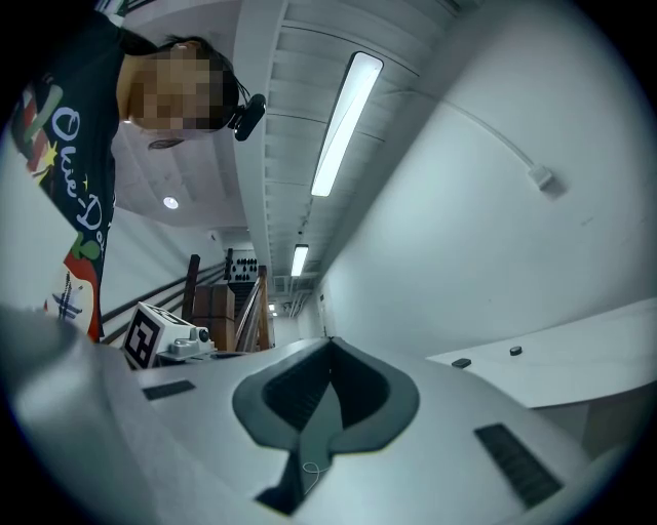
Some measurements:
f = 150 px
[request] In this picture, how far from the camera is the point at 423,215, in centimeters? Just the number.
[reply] 102.3
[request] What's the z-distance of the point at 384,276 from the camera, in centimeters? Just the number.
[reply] 150.5
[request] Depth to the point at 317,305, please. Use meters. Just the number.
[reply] 4.045
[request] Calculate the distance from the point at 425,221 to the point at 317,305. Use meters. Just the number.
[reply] 3.524
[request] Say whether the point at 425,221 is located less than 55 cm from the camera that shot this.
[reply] No
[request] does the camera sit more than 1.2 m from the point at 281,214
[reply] Yes
